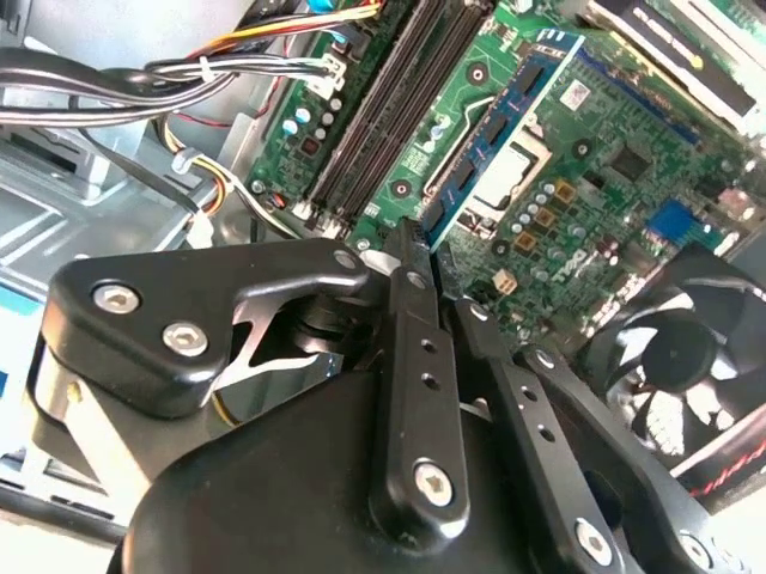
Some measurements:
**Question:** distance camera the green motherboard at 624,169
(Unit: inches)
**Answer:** 10.8 inches

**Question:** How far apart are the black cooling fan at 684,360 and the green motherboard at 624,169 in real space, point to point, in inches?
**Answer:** 4.6 inches

